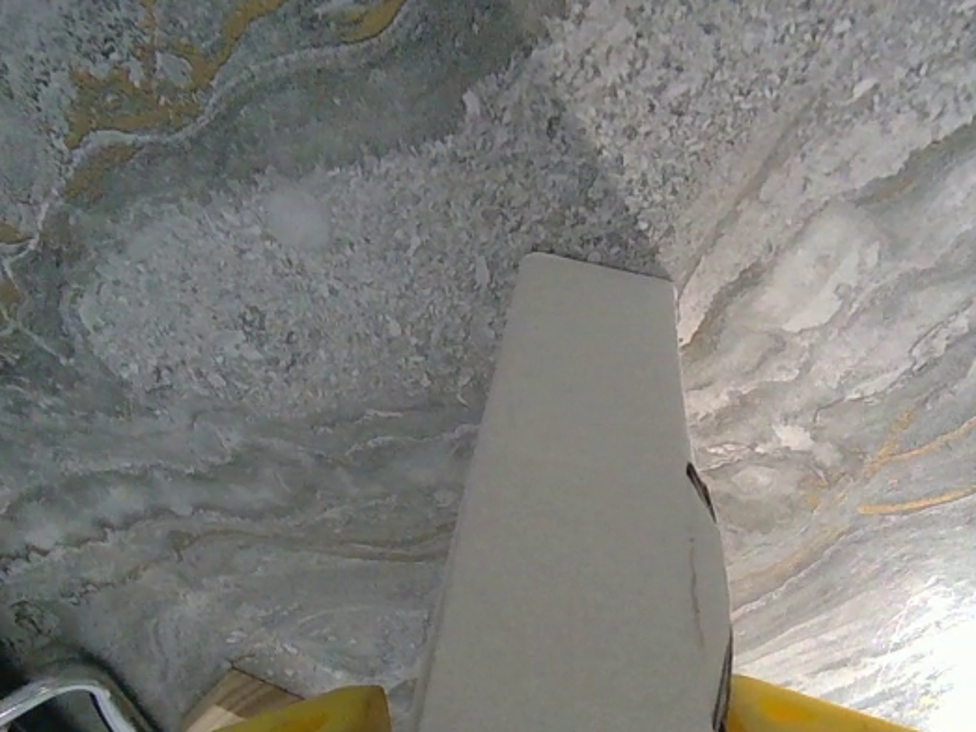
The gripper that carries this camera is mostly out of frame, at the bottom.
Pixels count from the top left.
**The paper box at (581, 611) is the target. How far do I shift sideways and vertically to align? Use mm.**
right 4, up 22

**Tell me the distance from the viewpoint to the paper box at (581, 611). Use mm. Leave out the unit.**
78

